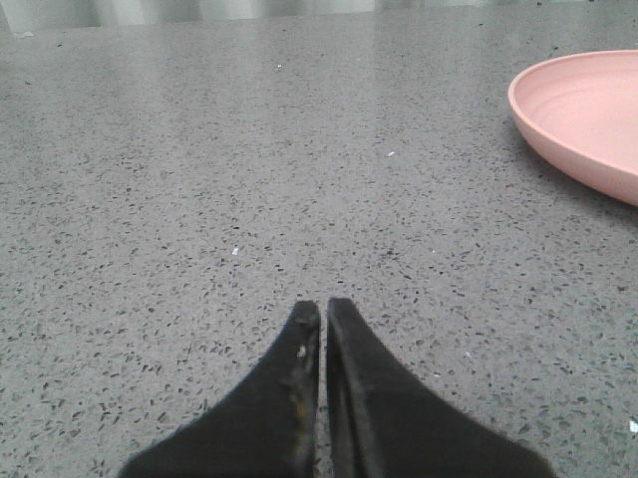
**Question:** Depth estimate for point (307,125), please.
**Answer:** ~0.335 m.

**Question:** Is distance camera to point (316,214) smaller than 0.56 m?
**Answer:** Yes.

**Question:** Can you tell how far point (52,147) is from the camera?
**Answer:** ~0.323 m.

**Question:** How far off is point (290,261) from whoever took this picture?
**Answer:** ~0.214 m.

**Question:** Distance between point (436,224) and point (316,214) please
**Answer:** ~0.058 m.

